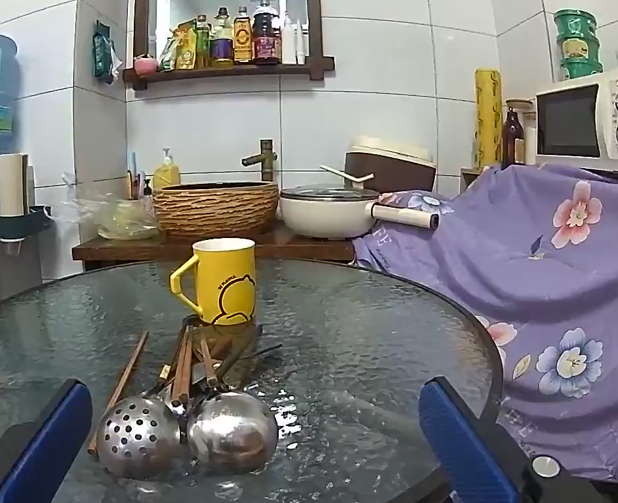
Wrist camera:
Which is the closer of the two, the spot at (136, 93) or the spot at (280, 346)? spot at (280, 346)
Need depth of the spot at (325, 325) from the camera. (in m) 0.541
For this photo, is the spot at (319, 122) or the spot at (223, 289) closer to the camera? spot at (223, 289)
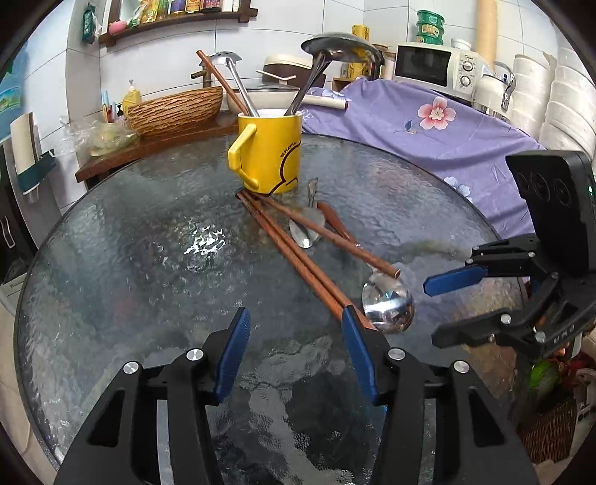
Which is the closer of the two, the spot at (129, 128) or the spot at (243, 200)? spot at (243, 200)
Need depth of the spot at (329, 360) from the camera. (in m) 0.137
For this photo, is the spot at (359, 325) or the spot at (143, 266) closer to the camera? spot at (359, 325)
